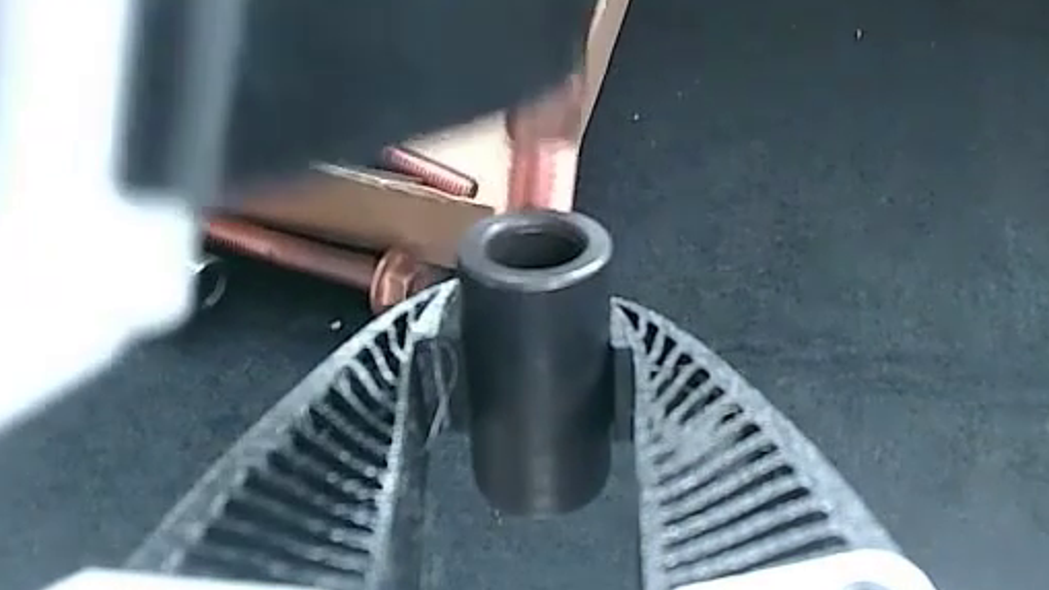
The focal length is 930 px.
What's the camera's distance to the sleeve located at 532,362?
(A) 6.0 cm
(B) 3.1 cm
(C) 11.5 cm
C
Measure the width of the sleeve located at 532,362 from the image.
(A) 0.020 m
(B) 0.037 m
A
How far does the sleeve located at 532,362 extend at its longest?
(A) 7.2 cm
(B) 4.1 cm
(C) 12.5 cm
B
